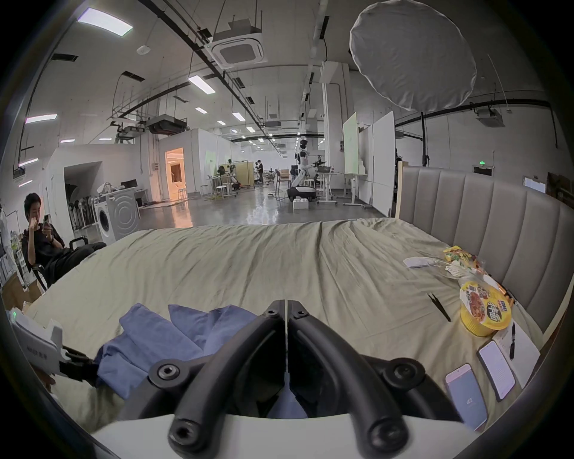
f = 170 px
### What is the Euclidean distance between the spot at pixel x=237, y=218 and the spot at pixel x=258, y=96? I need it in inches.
I get 250.1 in.

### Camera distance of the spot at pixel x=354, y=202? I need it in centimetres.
The camera is 376.8 cm from the spot at pixel x=354, y=202.

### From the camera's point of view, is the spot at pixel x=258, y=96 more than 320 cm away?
Yes

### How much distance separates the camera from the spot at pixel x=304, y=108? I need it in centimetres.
Close to 618.5 cm.

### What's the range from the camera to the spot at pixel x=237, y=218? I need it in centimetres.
321.2 cm.

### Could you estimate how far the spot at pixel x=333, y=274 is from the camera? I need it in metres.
Looks like 0.488 m.

